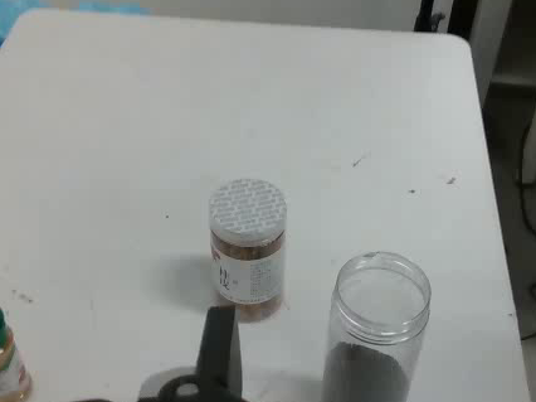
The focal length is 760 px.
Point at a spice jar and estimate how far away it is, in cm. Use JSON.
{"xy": [248, 207], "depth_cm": 61.1}
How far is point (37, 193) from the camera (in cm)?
78.3
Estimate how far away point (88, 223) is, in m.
0.755
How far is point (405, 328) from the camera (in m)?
0.469
